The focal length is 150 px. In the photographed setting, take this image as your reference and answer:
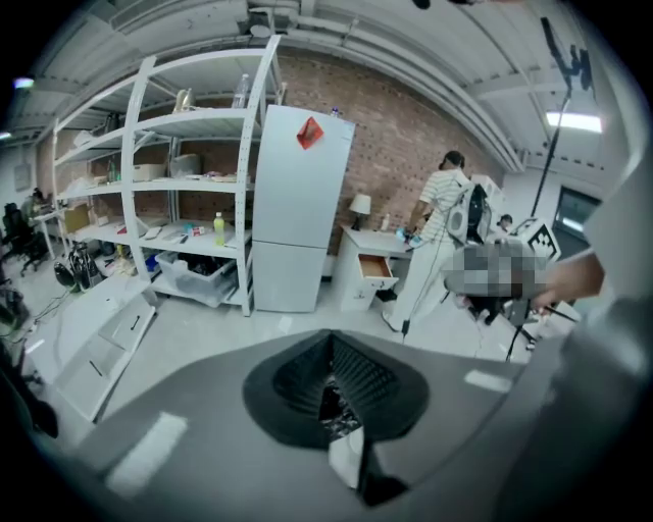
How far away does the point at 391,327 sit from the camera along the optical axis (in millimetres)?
1392

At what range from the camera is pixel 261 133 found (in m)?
0.94

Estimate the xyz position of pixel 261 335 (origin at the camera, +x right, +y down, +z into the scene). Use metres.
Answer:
(-0.514, 0.624, 1.063)

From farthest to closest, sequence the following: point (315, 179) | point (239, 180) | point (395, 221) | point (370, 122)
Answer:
point (395, 221)
point (370, 122)
point (315, 179)
point (239, 180)

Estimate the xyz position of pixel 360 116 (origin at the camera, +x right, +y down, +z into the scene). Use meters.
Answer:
(0.328, -1.394, 1.206)

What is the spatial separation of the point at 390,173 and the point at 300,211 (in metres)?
1.24

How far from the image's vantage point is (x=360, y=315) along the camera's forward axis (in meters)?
1.50

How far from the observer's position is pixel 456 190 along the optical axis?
771 mm

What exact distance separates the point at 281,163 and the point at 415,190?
5.448 feet

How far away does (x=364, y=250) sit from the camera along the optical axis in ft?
3.98

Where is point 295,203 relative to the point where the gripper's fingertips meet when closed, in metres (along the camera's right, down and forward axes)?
(-0.209, -0.380, 0.803)

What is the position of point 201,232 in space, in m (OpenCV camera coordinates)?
(-0.976, -0.178, 0.988)

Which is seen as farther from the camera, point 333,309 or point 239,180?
point 333,309

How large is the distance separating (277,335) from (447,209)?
5.030ft

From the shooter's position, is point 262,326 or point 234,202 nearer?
point 262,326

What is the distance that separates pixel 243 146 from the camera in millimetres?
658

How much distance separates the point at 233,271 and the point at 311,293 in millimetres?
646

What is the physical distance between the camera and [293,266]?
3.641 ft

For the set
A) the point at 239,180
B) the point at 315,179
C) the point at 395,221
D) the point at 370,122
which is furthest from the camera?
the point at 395,221

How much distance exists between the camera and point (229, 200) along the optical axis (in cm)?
132.1

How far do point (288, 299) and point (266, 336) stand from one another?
1.141 feet

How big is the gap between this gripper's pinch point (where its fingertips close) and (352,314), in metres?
1.51

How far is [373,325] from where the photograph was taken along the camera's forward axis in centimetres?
140.2

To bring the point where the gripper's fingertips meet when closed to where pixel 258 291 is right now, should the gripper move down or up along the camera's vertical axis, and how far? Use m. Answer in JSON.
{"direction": "down", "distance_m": 0.227}

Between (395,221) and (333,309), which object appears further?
(395,221)

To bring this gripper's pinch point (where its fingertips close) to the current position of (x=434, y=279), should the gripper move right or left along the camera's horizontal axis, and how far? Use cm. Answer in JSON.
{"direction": "right", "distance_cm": 77.3}

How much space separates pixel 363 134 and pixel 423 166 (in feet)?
2.87
